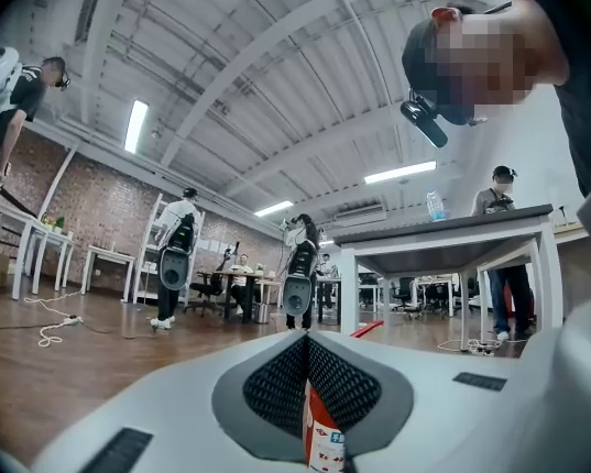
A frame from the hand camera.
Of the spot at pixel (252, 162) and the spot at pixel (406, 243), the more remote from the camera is the spot at pixel (252, 162).
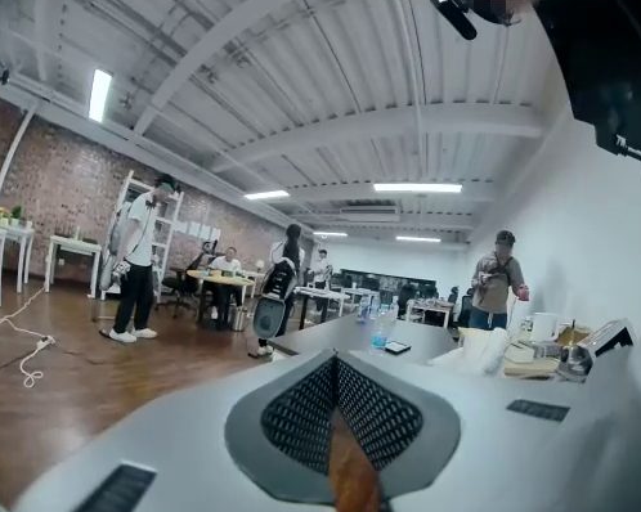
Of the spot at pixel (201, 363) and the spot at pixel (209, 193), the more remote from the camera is the spot at pixel (209, 193).
